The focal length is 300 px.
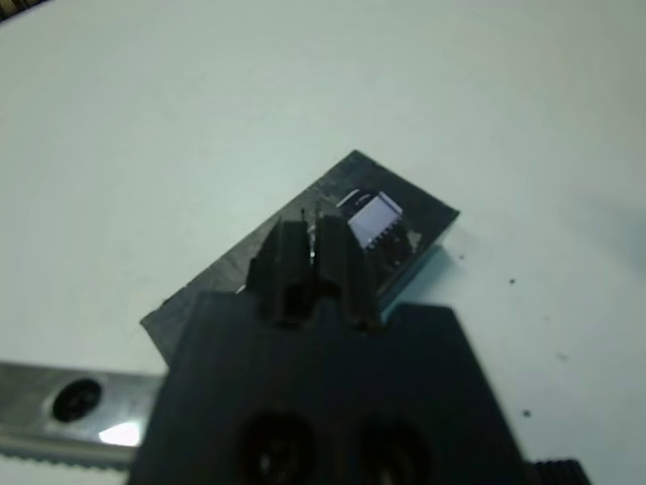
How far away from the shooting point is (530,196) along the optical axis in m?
0.12

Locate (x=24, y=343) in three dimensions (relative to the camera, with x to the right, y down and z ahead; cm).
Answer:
(-10.6, 3.7, 11.0)

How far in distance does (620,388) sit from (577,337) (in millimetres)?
18

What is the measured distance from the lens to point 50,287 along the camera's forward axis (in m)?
0.12

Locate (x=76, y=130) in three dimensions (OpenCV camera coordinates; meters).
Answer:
(-0.127, -0.063, 0.164)

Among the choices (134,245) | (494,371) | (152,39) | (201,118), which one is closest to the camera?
(494,371)

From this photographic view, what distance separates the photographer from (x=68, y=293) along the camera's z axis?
118 millimetres

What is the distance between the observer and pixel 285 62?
17.3 centimetres

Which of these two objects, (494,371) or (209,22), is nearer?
(494,371)

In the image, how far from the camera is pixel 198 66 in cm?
18.0

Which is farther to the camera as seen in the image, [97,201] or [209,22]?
[209,22]

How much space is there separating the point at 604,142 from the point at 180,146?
0.646 feet

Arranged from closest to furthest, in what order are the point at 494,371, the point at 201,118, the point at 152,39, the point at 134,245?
the point at 494,371
the point at 134,245
the point at 201,118
the point at 152,39

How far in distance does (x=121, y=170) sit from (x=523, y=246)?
17.9cm

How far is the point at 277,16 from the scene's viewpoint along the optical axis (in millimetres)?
197

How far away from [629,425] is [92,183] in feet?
0.74

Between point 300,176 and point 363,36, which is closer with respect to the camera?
point 300,176

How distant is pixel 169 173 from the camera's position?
14.2cm

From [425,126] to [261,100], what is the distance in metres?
0.09

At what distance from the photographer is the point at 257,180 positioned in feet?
0.45

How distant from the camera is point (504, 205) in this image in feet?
0.39

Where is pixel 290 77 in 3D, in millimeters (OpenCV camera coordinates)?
(-9, -93, 167)

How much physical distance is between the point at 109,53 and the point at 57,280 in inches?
6.47
